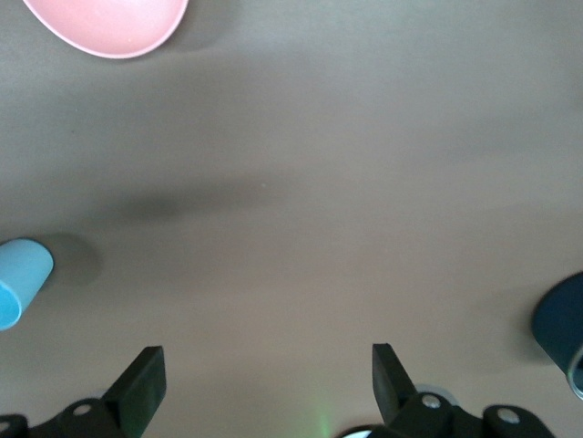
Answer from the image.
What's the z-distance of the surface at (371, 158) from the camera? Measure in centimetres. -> 39.2 cm
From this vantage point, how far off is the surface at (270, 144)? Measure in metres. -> 0.380 m
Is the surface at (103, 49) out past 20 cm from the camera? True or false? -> True
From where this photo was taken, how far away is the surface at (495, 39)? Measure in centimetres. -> 34.2 cm
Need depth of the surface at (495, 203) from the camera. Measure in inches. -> 16.7 in
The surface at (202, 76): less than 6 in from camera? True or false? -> False
